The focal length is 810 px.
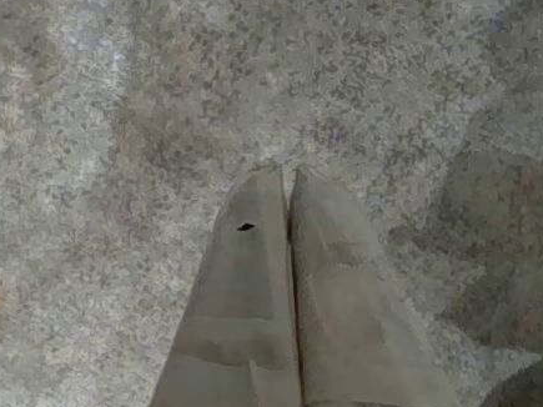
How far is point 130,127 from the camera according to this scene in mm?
424

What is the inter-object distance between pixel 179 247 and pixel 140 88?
9.3 centimetres

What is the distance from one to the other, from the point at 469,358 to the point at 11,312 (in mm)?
270

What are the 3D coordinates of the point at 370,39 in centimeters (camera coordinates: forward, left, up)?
(41.1, -4.8, 8.1)

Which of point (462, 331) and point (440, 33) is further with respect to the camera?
point (462, 331)

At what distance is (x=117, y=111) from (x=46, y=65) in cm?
4.3

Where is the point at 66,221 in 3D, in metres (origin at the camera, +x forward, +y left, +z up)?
(0.443, 0.115, -0.010)

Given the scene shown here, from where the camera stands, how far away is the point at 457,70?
1.374 feet

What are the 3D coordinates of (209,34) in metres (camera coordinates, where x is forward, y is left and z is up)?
(0.408, 0.033, 0.085)

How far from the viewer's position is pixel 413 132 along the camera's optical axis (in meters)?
0.430

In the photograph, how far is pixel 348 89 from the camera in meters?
0.421

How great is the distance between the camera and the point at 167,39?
40.8cm

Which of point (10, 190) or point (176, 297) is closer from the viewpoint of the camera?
point (10, 190)

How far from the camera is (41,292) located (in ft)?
1.502

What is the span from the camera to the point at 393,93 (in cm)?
42.2

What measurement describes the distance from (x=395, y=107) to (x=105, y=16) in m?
0.154

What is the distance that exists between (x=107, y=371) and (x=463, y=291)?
213 mm

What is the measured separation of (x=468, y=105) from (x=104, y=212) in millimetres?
201

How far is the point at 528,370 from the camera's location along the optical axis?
487mm

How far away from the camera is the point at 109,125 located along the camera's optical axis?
0.423m

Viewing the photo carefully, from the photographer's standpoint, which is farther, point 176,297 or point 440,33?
point 176,297
